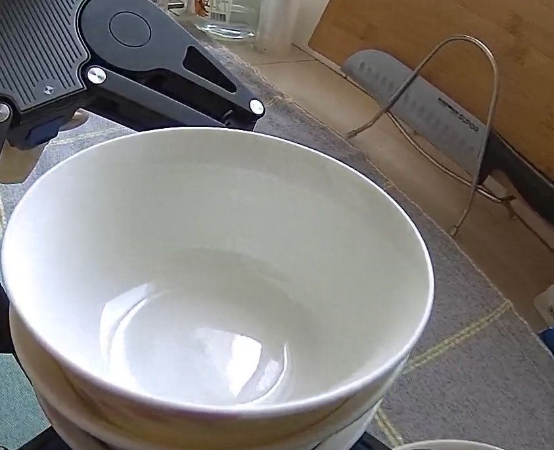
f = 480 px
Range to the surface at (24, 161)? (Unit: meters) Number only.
0.180
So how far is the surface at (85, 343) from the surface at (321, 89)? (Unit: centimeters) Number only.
50.4
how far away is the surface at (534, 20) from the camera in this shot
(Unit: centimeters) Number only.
35.2
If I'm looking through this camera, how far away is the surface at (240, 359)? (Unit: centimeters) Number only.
13.3
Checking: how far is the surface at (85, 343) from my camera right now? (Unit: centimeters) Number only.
11.7
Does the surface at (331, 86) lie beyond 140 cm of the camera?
Nope.
